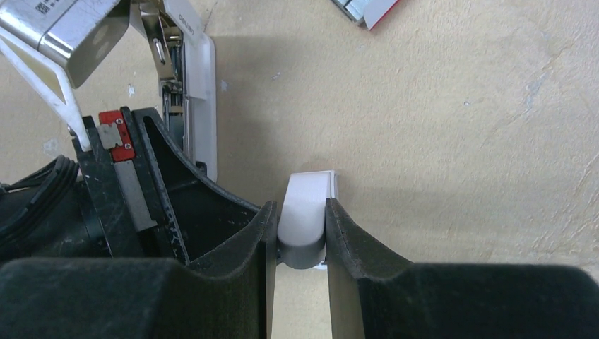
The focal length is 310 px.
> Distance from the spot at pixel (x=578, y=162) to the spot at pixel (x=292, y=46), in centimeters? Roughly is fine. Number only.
18
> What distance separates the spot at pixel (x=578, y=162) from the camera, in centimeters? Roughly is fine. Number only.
17
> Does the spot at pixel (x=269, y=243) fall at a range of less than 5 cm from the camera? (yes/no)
no
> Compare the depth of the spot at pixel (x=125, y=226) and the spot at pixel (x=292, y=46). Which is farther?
spot at pixel (x=292, y=46)
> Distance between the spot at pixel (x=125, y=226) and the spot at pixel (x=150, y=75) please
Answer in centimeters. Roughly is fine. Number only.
14
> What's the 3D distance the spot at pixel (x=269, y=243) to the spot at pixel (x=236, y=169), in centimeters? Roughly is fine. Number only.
12
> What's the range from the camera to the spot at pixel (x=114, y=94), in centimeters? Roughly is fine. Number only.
22
